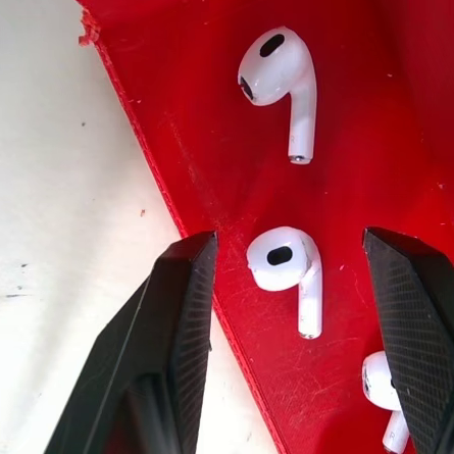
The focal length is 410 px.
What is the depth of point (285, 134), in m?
0.118
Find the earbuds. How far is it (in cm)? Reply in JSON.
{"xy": [288, 264], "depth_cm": 10.7}
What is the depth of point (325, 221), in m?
0.123
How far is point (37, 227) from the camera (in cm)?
12.1
